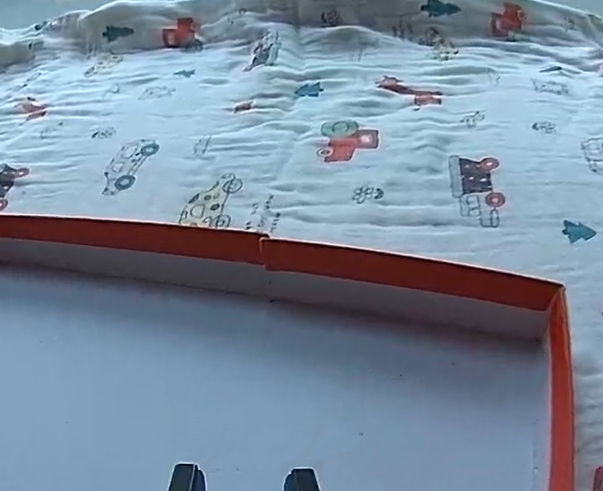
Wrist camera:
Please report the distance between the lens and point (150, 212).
29 cm
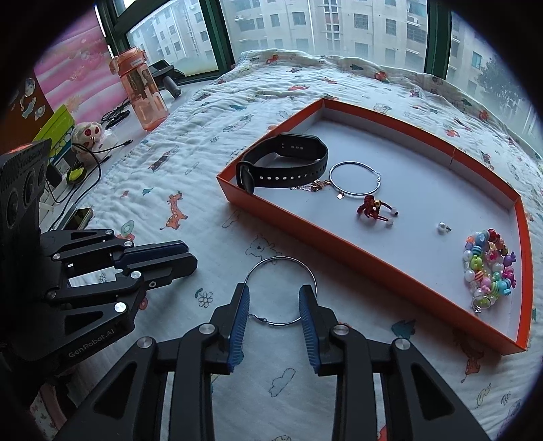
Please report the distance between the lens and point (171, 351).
7 cm
